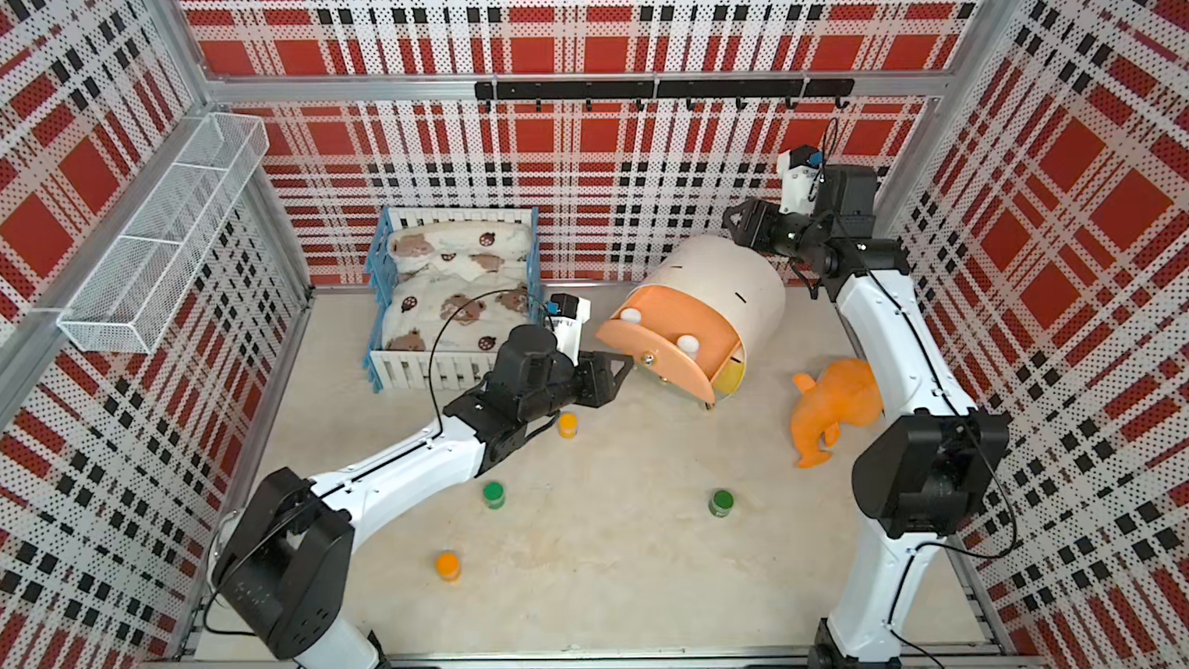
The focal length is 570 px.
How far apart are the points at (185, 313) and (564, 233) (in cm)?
70.6
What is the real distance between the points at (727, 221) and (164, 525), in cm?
93.9
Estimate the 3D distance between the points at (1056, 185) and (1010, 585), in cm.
57.1
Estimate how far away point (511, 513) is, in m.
0.921
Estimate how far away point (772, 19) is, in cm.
85.6
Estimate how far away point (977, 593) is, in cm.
87.3
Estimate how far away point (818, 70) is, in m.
0.922
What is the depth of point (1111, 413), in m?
0.678
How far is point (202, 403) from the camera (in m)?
0.932
